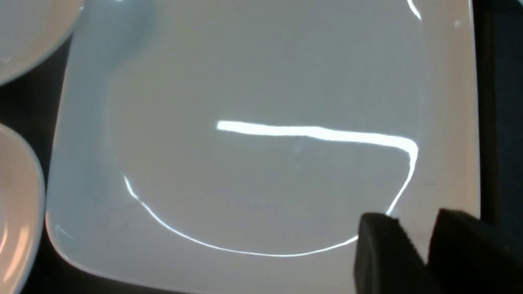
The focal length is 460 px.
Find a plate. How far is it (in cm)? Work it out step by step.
Position in the image: (264, 86)
Edge pixels: (58, 117), (478, 117)
Size in pixels = 478 - 58 = 420 px
True size ≈ 24.8 cm
Depth = focal length * true size / size in pixels = 460 * 24.8 / 420 = 27.2 cm
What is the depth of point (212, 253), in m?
0.266
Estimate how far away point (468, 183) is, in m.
0.269
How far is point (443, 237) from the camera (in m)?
0.102
